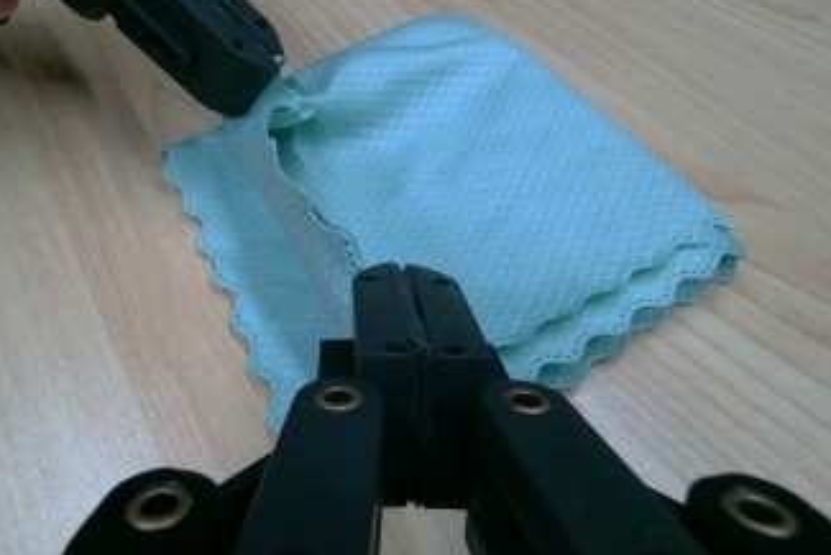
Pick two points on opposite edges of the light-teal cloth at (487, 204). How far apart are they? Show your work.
True size ≈ 11.9 cm
Edges: (237, 312), (634, 142)
Size in the image = √((634 − 237)² + (312 − 142)²) = 432 px
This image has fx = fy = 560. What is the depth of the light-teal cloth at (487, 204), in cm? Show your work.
Depth = focal length × true size ÷ size in the image = 560 × 11.9 ÷ 432 = 15.4 cm
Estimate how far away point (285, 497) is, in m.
0.054
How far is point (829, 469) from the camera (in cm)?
11.6
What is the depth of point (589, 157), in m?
0.153
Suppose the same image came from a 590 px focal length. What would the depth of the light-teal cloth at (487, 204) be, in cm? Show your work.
Depth = focal length × true size ÷ size in the image = 590 × 11.9 ÷ 432 = 16.3 cm
